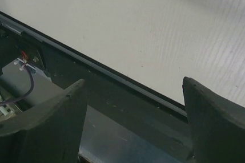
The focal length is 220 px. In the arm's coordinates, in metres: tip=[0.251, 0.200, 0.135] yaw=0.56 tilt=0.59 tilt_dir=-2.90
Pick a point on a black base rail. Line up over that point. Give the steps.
Black base rail: pixel (97, 82)
Where the gripper would land: (200, 5)
Gap right in the image ~ -0.168 m
Gap up in the image ~ -0.213 m
Image right, in the arm's axes = (cos(yaw), sin(yaw)) = (cos(0.56), sin(0.56)) = (0.847, 0.531)
Image up, in the arm's axes = (-sin(yaw), cos(yaw)) = (-0.531, 0.847)
Move = gap right * image right + gap up * image up = -0.168 * (0.847, 0.531) + (-0.213) * (-0.531, 0.847) = (-0.029, -0.270) m
New position = tip + move = (0.251, 0.200) + (-0.029, -0.270) = (0.222, -0.070) m
Distance to move = sqrt((-0.029)**2 + (-0.270)**2) = 0.272 m
Lined up already (within 0.02 m)? 0.272 >= 0.02, so no
